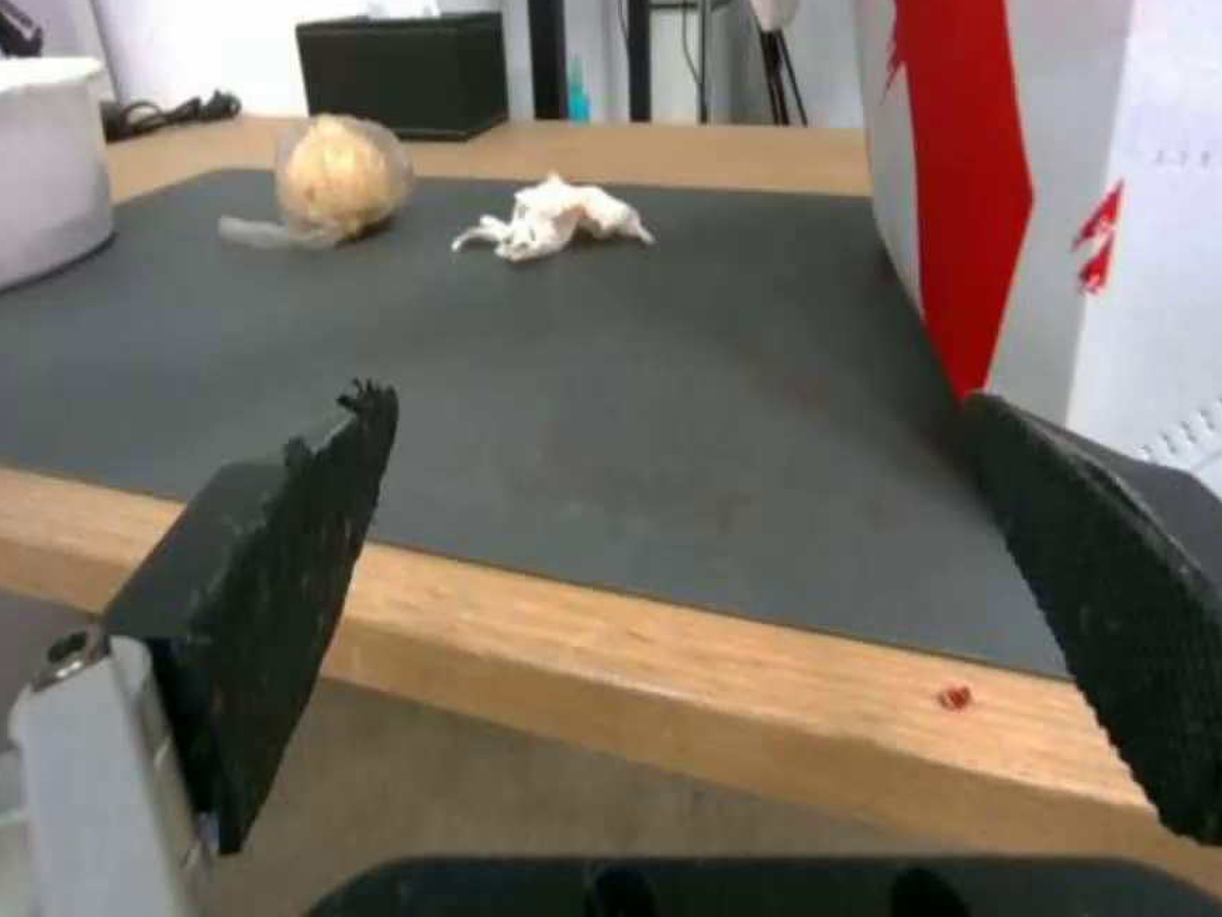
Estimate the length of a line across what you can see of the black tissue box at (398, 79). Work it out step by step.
Actual size: about 22.9 cm
Edge pixels: (304, 84), (505, 74)
Apparent size = sqrt((505 - 304)^2 + (84 - 74)^2) = 201 px
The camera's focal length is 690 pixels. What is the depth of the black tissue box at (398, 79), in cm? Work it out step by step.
Depth = focal length * actual size / apparent size = 690 * 22.9 / 201 = 78.6 cm
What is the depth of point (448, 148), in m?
0.743
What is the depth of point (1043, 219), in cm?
21.0
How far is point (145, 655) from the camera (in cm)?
7.1
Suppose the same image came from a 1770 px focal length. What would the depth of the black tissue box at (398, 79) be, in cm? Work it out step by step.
Depth = focal length * actual size / apparent size = 1770 * 22.9 / 201 = 201.7 cm
